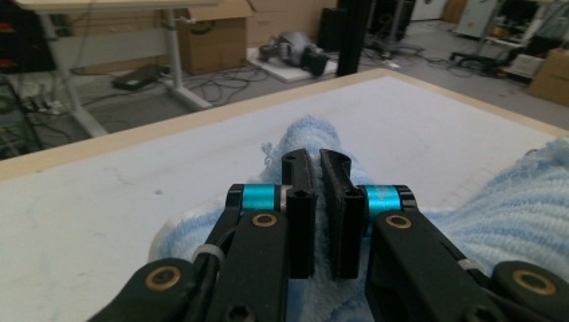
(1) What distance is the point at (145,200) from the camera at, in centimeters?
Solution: 26.1 centimeters
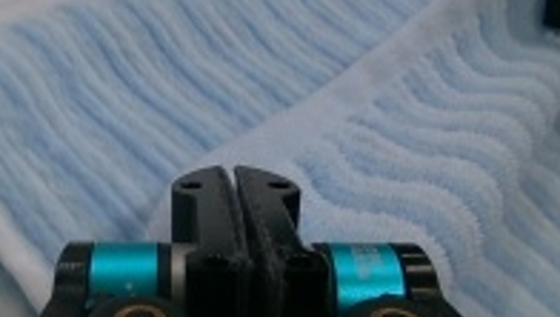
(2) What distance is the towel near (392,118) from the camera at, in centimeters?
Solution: 20.1 centimeters
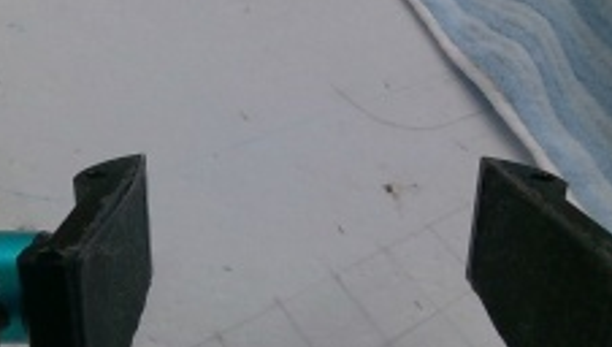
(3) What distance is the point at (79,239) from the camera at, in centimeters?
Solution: 7.1 centimeters
